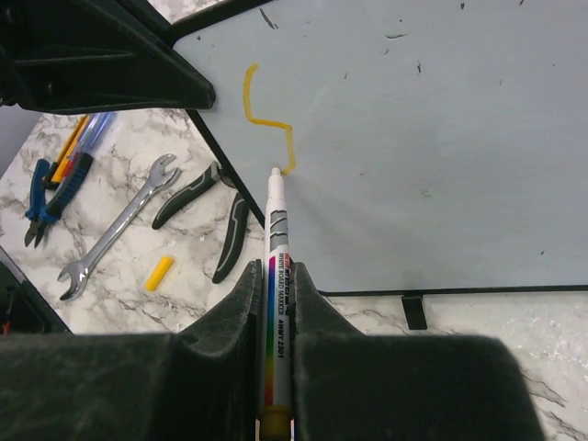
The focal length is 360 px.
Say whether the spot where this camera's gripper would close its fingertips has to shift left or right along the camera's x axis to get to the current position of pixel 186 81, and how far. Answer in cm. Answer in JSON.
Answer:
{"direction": "left", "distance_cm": 4.2}

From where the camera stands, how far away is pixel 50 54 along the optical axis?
0.150 m

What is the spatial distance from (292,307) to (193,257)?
0.300 meters

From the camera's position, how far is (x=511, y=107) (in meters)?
0.138

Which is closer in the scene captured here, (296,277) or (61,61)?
(296,277)

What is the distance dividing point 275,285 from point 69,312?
0.420 meters

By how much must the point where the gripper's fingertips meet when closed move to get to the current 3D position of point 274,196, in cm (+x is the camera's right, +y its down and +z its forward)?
(-0.5, -3.2, 1.9)

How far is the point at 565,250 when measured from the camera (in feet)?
0.638

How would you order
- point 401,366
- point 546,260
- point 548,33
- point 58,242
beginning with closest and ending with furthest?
point 401,366
point 548,33
point 546,260
point 58,242

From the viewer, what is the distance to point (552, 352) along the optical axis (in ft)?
0.747

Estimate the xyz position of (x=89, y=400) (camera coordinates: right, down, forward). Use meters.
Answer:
(-0.019, 0.016, 0.032)

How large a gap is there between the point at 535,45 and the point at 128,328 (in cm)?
41.2

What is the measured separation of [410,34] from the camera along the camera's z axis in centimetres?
12.5

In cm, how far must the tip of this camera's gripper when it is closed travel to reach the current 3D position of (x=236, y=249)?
20.7

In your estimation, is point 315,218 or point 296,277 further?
point 315,218

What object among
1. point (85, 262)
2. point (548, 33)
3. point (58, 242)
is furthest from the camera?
point (58, 242)

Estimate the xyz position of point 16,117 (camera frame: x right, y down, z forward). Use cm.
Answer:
(-50.6, -19.2, 64.3)

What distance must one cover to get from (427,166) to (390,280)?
0.346 feet

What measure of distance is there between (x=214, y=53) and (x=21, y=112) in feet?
2.285

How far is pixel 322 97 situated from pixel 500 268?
153 mm

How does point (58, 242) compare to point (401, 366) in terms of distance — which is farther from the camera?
point (58, 242)

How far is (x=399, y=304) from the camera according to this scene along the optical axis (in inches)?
10.89

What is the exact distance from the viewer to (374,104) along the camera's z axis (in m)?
0.149

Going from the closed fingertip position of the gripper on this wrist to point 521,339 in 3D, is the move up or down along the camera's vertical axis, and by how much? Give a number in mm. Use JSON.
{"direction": "down", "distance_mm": 58}

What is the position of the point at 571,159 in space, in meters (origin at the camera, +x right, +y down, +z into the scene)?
(0.117, -0.027, 0.151)

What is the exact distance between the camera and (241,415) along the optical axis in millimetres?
72

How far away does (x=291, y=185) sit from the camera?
0.636 feet
